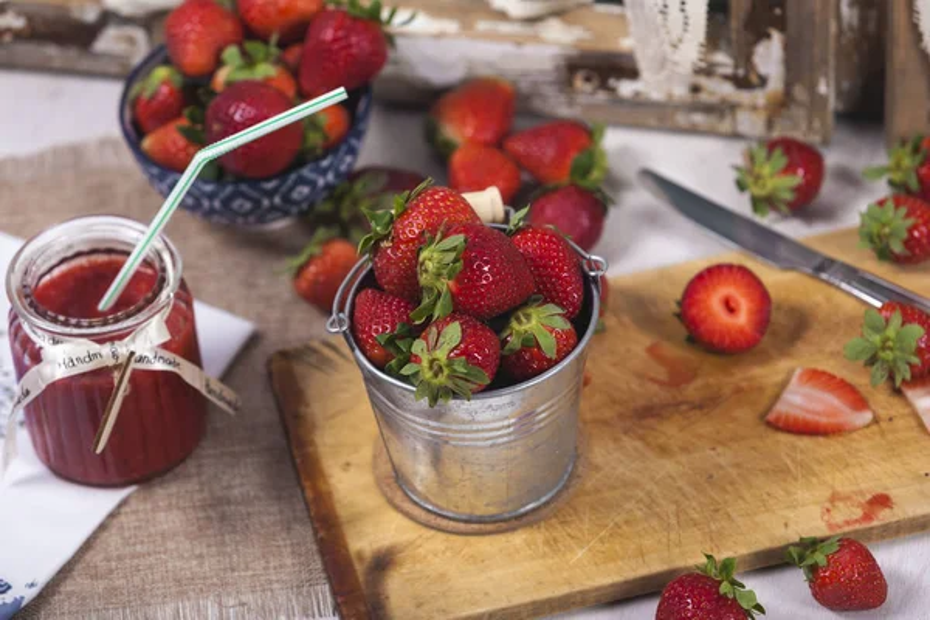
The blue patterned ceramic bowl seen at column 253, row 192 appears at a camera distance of 930 millimetres.
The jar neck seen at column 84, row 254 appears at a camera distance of 865 millimetres.
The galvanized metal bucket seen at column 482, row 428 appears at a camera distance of 793 millimetres.
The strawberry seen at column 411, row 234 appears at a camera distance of 781 millimetres.
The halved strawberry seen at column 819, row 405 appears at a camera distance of 863 millimetres.
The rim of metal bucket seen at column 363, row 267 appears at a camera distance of 837 millimetres.
